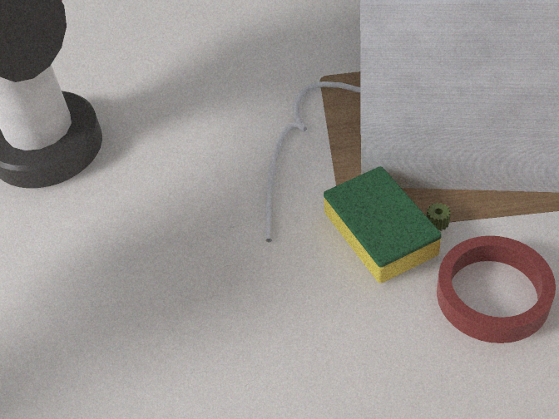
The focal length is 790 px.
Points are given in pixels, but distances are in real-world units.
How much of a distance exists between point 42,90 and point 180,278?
0.782ft

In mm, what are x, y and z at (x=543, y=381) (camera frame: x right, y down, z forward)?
(215, 140, 648)

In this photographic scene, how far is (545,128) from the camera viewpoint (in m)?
0.713

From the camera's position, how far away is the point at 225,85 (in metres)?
0.920

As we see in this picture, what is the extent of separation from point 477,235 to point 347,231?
0.123 meters

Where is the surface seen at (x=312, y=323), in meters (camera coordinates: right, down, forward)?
(0.029, 0.101, 0.700)

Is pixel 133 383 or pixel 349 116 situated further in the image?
pixel 349 116

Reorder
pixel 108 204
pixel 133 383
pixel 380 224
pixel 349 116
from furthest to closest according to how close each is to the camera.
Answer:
1. pixel 349 116
2. pixel 108 204
3. pixel 380 224
4. pixel 133 383

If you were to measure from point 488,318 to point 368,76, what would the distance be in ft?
0.757

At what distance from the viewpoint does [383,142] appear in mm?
749

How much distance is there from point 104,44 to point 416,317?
54.5cm

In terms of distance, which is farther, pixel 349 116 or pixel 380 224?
pixel 349 116

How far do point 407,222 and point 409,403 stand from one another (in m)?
0.167

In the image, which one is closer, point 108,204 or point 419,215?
point 419,215

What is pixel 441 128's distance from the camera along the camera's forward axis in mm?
727

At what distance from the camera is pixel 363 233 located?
721mm

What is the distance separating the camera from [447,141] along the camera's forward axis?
73.9 centimetres

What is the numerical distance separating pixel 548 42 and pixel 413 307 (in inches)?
9.82

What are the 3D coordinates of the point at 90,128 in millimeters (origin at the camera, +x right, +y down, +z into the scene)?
(-203, -87, 840)

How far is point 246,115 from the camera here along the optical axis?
0.884 m

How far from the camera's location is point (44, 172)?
81.6 cm

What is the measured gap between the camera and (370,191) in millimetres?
753

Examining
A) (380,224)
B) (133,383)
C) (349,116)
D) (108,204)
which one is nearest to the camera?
(133,383)
